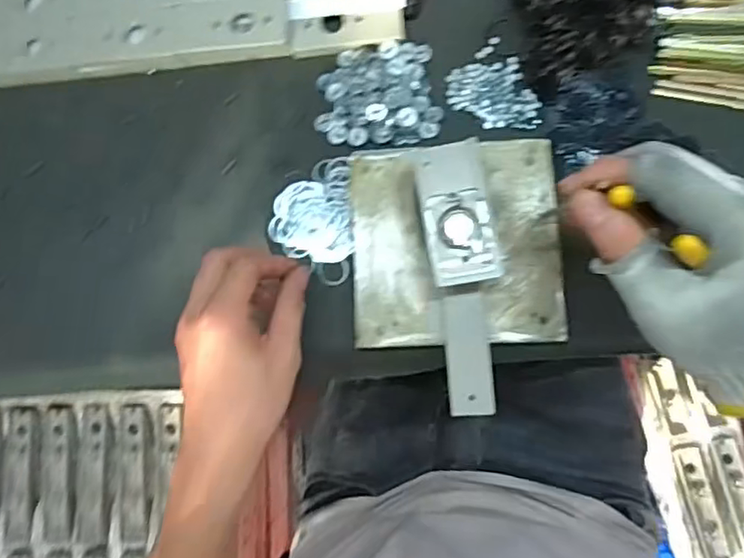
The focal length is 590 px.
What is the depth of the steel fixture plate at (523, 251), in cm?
43.1
